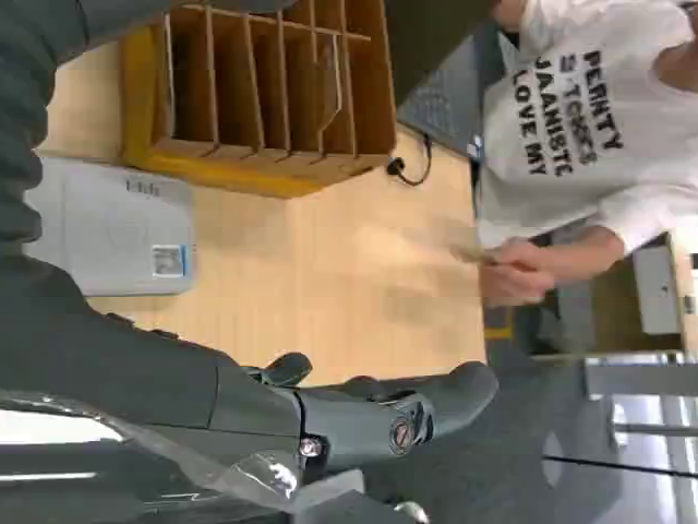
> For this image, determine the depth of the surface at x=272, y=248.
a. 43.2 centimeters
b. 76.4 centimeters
a. 43.2 centimeters
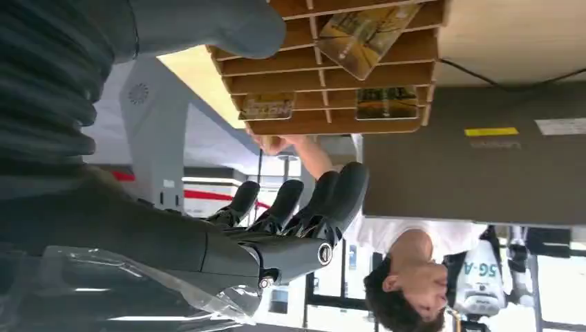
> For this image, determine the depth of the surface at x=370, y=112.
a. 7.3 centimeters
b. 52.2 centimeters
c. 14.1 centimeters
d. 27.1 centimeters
d. 27.1 centimeters
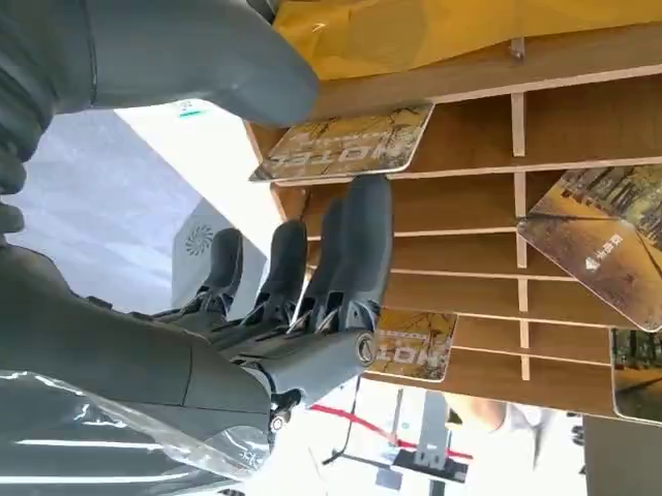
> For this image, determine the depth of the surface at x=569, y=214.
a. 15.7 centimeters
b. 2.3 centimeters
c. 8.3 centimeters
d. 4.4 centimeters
a. 15.7 centimeters
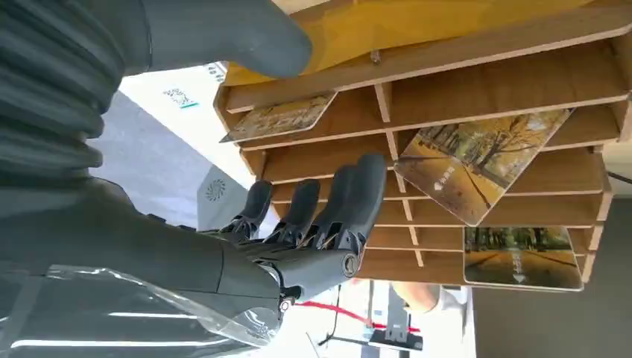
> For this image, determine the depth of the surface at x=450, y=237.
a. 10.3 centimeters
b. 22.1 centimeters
b. 22.1 centimeters
